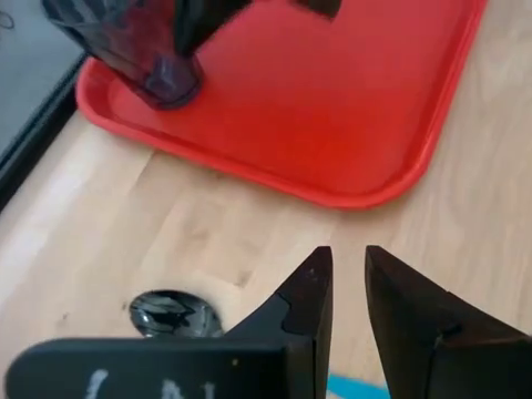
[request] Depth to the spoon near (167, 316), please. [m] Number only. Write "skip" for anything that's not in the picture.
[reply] 0.252
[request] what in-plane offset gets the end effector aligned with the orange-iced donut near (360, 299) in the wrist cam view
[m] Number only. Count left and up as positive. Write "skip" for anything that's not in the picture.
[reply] skip
